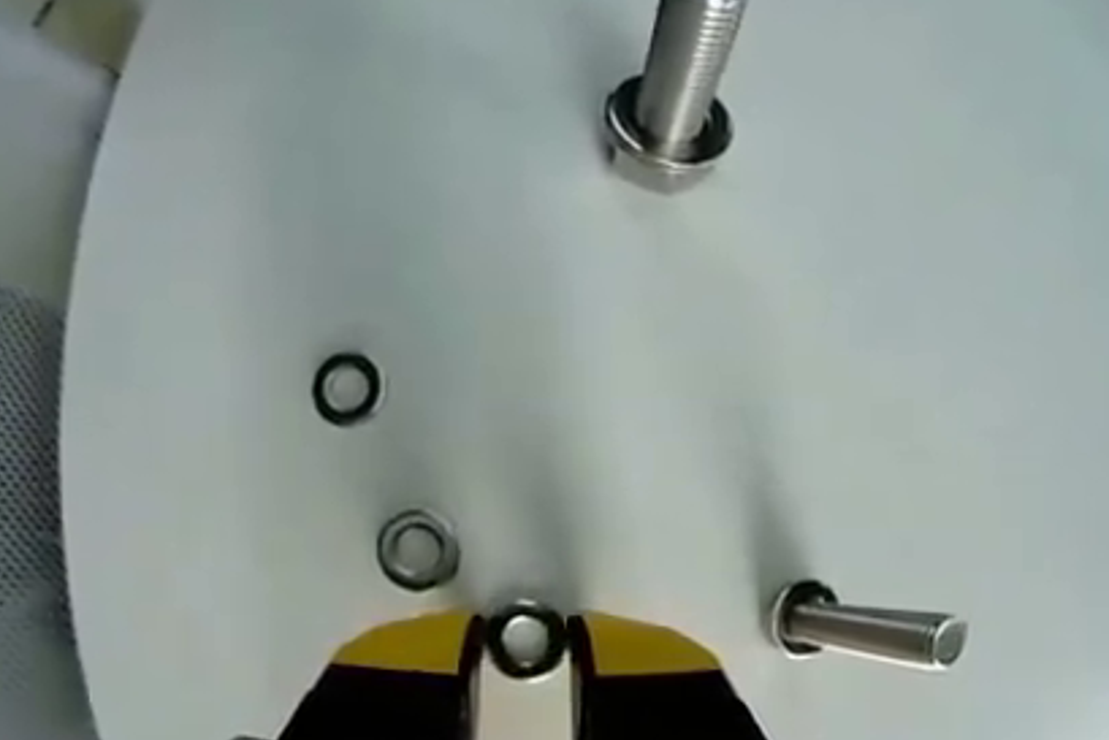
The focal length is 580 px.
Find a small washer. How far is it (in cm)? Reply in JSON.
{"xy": [351, 380], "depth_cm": 14.3}
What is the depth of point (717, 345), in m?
0.142
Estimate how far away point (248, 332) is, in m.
0.149
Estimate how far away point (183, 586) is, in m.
0.128
